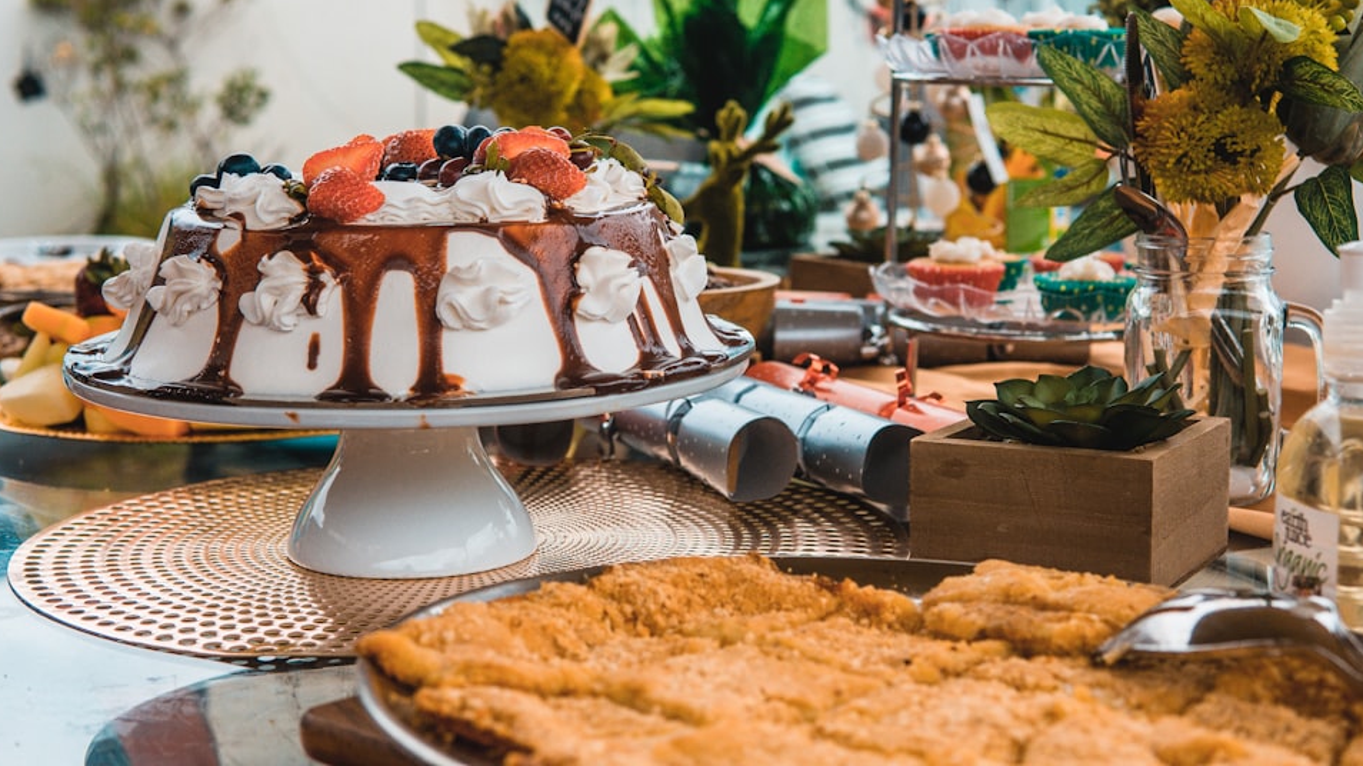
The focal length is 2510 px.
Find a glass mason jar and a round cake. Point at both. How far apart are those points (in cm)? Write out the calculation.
Glass mason jar: at (1217, 342), depth: about 114.0 cm
Round cake: at (416, 279), depth: about 106.7 cm
Offset in the image plane: about 35.7 cm
Depth offset = 114.0 - 106.7 = 7.3 cm
Total distance = sqrt(offset in the image plane^2 + depth offset^2) = sqrt(35.7^2 + 7.3^2) = 36.4 cm
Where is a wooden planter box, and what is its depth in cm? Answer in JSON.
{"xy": [1072, 500], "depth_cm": 100.6}
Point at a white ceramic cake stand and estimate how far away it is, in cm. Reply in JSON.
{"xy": [406, 470], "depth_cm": 111.6}
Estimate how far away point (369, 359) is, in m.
1.054
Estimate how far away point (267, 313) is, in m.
1.057
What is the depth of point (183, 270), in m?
1.085
